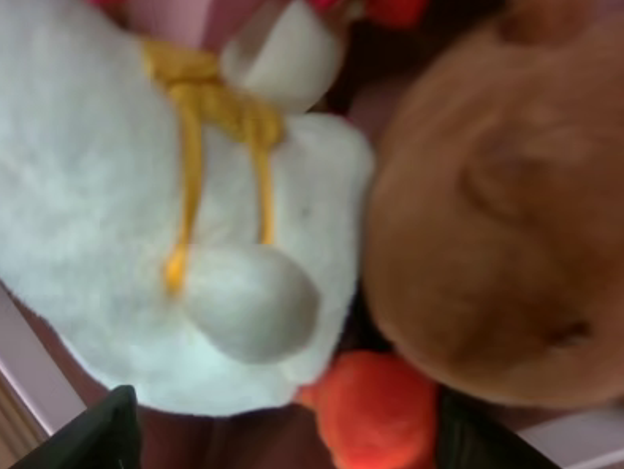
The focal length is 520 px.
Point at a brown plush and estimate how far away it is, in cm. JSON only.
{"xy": [588, 209], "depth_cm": 8.2}
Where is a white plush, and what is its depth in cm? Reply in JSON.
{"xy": [49, 194], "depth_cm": 7.8}
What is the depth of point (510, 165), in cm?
8.9
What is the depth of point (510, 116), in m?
0.094
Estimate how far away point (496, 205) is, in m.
0.090
